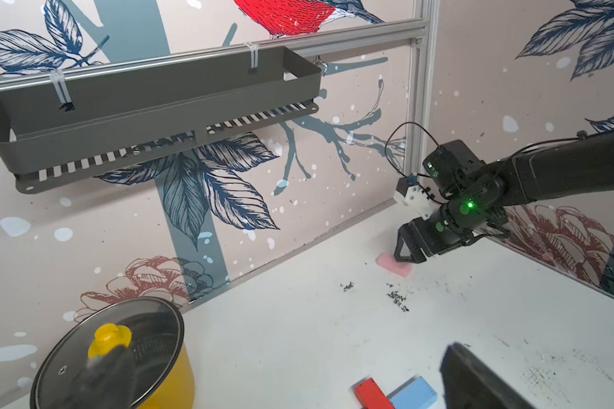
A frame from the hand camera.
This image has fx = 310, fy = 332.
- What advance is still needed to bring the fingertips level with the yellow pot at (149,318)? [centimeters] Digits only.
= 24.1
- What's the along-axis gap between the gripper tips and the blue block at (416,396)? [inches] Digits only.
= 7.4
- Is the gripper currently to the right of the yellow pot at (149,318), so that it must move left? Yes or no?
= Yes.
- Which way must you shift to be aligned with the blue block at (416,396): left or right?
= right
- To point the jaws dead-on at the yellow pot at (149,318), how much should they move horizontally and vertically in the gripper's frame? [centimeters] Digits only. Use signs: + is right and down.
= (-18.6, 26.6)
